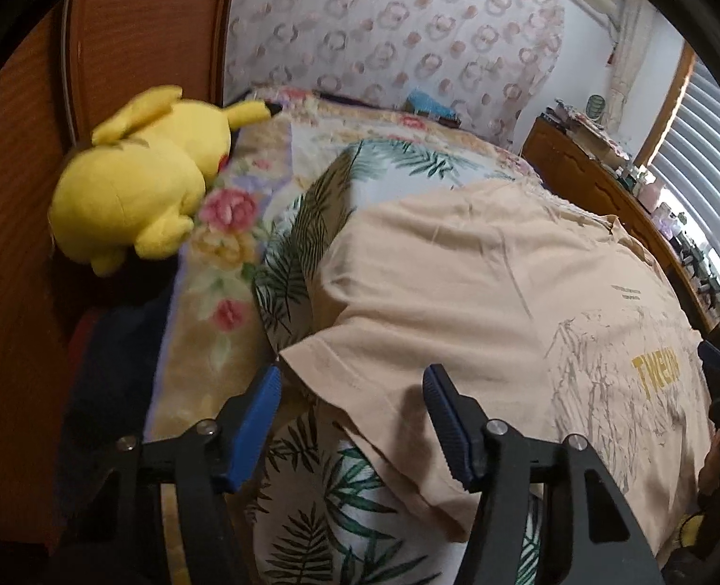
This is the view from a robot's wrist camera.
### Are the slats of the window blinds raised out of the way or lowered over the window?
The blinds are lowered over the window.

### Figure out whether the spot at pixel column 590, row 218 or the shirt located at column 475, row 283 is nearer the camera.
shirt located at column 475, row 283

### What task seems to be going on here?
A piece of clothing seems to be getting handled or folded on a bed.

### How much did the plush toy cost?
The photo can't show what the plush toy cost.

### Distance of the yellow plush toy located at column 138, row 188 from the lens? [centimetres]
26.6

